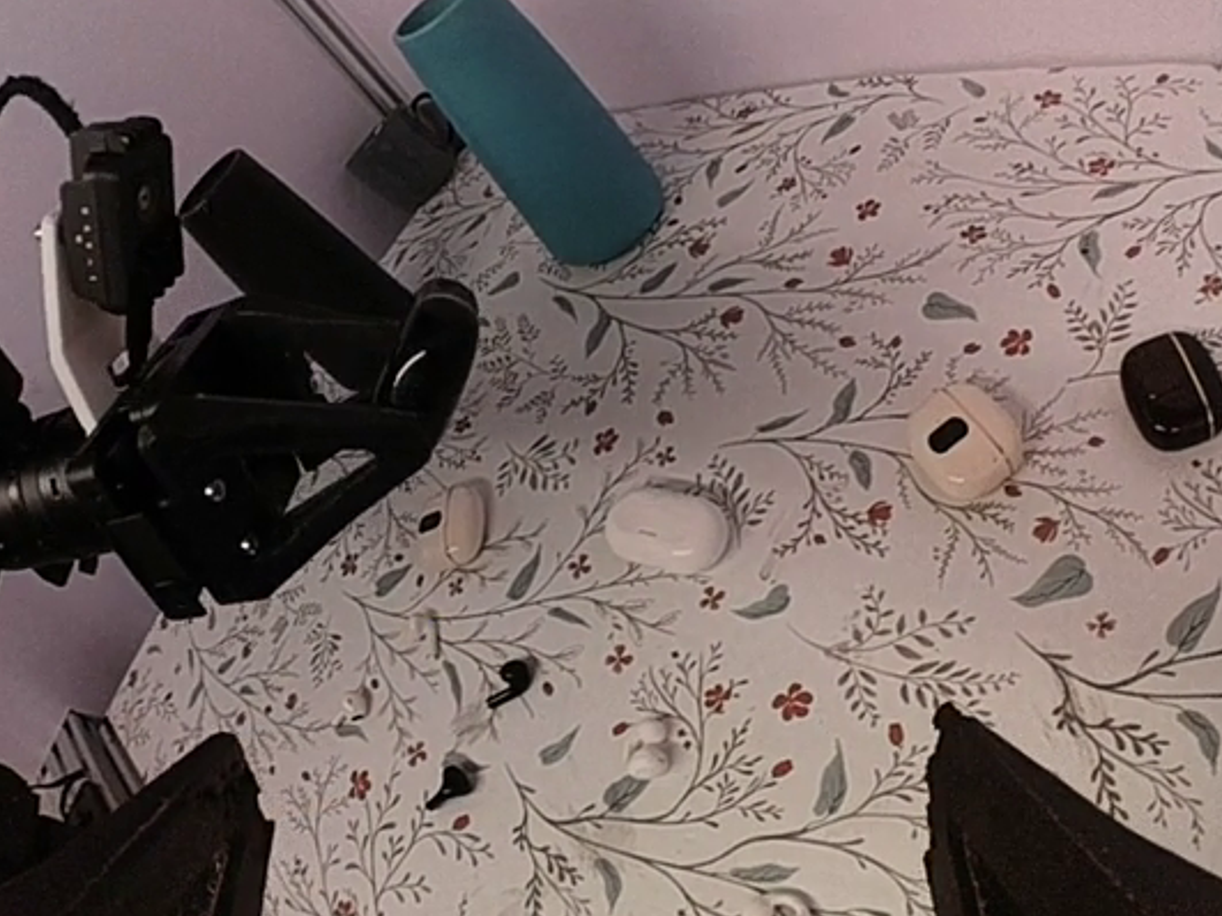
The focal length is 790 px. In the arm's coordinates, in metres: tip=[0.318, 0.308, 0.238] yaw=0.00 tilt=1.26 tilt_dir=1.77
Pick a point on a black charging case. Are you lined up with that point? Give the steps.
Black charging case: pixel (1174, 390)
Where the gripper would land if lowered vertically: (918, 875)
Gap right in the picture ≈ 0.157 m
Gap up in the picture ≈ 0.147 m
Picture right, in the arm's axes = (cos(yaw), sin(yaw)) = (cos(0.00), sin(0.00)) = (1.000, 0.000)
Picture up, in the arm's axes = (-sin(yaw), cos(yaw)) = (0.000, 1.000)
Move = gap right × picture right + gap up × picture up = 0.157 × (1.000, 0.000) + 0.147 × (0.000, 1.000) = (0.157, 0.147) m
New position = tip + move = (0.318, 0.308) + (0.157, 0.147) = (0.475, 0.455) m
Distance to move = √(0.157² + 0.147²) = 0.215 m
Lined up (within 0.02 m)? 0.215 ≥ 0.02, so no
